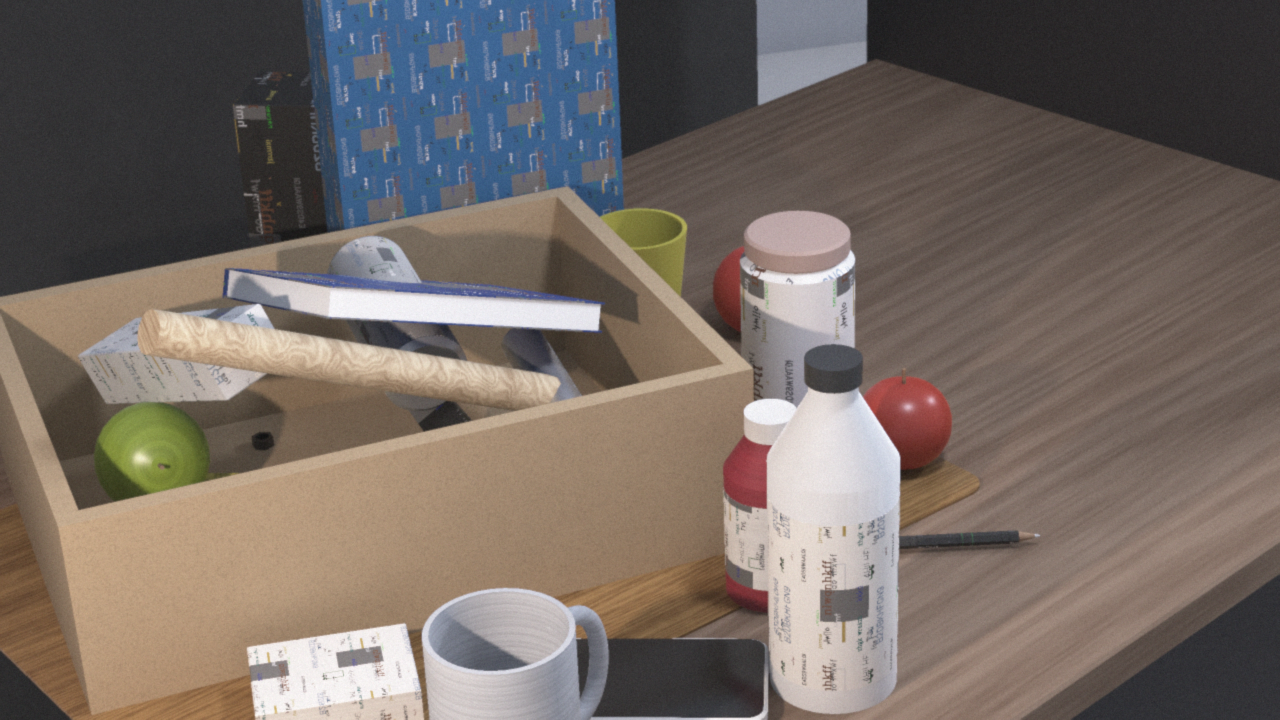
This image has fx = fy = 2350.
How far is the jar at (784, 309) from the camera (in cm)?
147.7
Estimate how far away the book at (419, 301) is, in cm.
141.5
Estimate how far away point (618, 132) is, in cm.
161.2
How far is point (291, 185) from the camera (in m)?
1.643
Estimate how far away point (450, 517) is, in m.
1.319
